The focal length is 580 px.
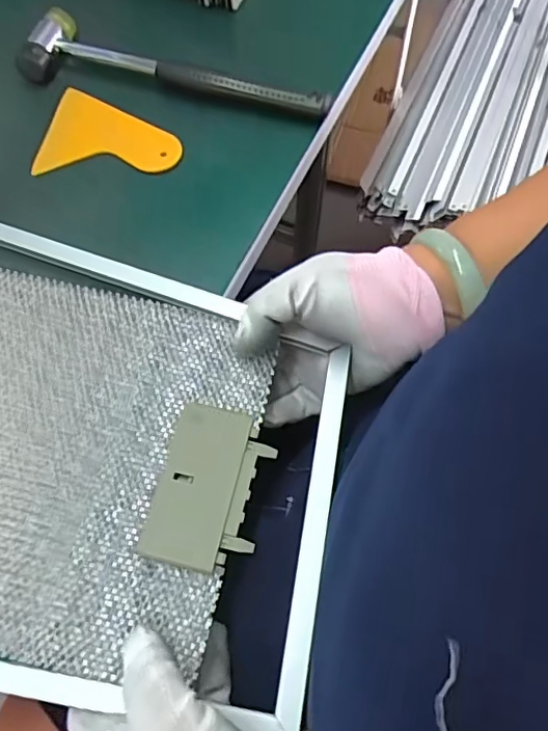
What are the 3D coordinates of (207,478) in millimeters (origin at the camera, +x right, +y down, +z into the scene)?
(-36, 61, 315)

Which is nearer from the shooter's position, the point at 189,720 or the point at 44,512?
the point at 189,720

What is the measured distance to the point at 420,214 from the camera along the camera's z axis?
57.9cm

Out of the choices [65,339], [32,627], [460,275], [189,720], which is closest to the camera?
[189,720]

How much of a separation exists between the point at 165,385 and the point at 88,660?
0.146m

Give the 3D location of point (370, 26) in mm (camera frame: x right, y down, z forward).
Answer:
(117, -414, 714)

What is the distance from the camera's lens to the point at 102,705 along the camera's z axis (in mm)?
263

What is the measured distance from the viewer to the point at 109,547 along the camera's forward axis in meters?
0.302

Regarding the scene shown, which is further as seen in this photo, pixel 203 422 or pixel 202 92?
pixel 202 92

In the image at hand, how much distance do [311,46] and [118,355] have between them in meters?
0.607

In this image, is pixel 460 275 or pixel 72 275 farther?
pixel 72 275

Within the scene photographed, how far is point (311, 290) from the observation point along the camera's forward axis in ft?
1.018

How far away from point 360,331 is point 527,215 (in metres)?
0.110

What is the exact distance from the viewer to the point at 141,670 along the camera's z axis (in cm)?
24.7

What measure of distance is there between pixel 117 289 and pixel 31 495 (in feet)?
0.432

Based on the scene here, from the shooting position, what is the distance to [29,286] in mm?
362

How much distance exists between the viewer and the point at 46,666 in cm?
27.3

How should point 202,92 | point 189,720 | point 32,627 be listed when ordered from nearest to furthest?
point 189,720 < point 32,627 < point 202,92

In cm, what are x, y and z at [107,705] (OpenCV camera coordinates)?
(-7.5, 15.3, 26.3)

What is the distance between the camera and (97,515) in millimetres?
309

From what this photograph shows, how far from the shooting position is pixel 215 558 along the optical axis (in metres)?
0.299

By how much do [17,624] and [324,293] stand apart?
0.733 ft

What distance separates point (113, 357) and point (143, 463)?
68 millimetres
